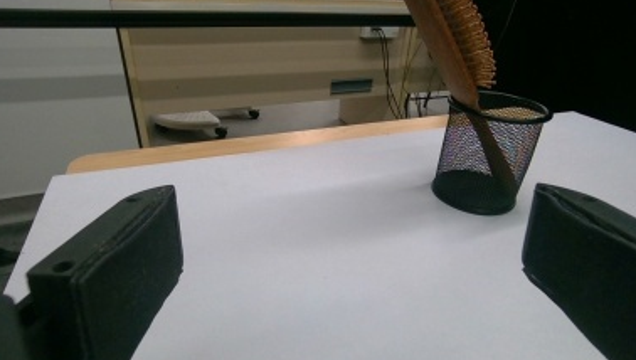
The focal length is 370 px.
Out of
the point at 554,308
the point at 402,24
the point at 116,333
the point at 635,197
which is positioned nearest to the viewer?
the point at 116,333

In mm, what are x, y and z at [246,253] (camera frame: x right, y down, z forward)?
(-56, 57, 287)

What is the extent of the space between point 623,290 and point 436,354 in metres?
0.172

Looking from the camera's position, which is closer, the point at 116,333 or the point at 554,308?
the point at 116,333

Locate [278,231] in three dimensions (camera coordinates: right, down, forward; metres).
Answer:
(-0.034, 0.044, 0.314)

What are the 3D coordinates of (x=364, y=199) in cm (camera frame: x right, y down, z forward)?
(4.6, 1.9, 36.7)

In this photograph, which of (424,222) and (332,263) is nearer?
(332,263)

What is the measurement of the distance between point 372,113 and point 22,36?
1467mm

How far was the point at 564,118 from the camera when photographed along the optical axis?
2.049 ft

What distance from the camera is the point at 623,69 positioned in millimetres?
1241

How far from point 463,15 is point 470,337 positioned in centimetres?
23.1

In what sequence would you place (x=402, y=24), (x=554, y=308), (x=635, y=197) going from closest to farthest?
(x=554, y=308), (x=635, y=197), (x=402, y=24)

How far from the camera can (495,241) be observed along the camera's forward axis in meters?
0.318

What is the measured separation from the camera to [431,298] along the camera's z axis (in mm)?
256

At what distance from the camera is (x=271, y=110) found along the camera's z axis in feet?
7.792

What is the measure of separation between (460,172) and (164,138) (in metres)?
1.862

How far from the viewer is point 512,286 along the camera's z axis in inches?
10.66

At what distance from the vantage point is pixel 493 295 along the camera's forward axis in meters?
0.262

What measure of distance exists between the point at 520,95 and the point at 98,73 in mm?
1613

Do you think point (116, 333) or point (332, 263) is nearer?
point (116, 333)

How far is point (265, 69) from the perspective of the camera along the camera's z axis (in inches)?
57.74

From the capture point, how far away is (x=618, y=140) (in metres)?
0.547

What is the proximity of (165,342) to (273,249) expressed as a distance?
0.341ft
